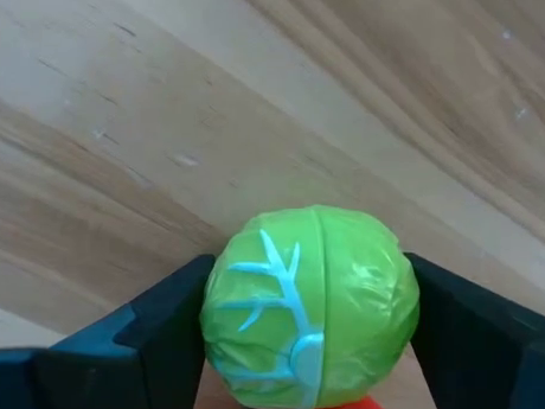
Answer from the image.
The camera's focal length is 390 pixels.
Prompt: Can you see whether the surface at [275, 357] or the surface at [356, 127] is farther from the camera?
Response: the surface at [356, 127]

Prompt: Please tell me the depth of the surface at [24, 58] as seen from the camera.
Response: around 9.0 cm

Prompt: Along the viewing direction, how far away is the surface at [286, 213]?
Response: around 8.9 cm

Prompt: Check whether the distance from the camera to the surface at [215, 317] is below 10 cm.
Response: yes

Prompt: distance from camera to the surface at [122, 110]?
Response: around 9.6 cm

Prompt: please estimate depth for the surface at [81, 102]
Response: around 9.4 cm

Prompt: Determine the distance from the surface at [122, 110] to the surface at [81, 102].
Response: around 1.0 cm

